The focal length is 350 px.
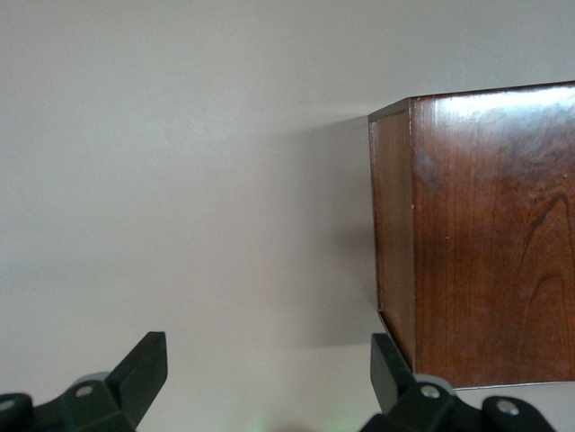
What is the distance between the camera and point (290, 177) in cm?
58.3

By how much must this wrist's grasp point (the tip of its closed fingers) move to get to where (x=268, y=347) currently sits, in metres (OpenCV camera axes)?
(-0.031, 0.175, 0.483)

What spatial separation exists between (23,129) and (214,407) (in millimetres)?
603

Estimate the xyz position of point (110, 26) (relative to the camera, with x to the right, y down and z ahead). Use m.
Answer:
(-0.283, -0.303, 0.541)

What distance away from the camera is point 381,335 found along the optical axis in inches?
6.07

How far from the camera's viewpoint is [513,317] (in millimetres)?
398

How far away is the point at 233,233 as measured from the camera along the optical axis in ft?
1.98

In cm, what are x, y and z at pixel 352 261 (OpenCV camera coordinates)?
(10.9, 7.3, 61.0)

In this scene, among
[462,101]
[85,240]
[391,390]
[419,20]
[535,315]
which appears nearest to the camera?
[391,390]

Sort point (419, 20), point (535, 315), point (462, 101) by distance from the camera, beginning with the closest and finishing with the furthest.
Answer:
point (462, 101) < point (535, 315) < point (419, 20)

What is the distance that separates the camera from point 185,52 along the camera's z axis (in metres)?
0.55

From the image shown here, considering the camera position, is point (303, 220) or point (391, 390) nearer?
point (391, 390)

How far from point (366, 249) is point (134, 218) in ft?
1.33

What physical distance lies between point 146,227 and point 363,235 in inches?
14.80

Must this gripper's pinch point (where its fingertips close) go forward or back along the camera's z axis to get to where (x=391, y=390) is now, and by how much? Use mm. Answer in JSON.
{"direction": "back", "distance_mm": 44}

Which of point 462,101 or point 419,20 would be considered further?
point 419,20

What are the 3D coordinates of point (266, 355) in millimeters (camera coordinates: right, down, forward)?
(-45, 252, 650)

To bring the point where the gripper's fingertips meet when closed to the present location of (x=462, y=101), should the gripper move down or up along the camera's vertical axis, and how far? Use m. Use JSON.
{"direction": "up", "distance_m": 0.183}

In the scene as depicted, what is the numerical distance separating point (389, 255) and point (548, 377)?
0.23 m

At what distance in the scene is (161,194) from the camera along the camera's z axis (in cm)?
59.3

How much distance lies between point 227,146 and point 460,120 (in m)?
0.35

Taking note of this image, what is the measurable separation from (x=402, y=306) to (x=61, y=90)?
62.2 cm

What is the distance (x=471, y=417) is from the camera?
0.330 feet

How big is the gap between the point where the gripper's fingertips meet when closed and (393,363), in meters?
0.06

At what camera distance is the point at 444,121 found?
356 millimetres

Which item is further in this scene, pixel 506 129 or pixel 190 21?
pixel 190 21

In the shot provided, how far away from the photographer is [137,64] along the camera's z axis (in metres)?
0.55
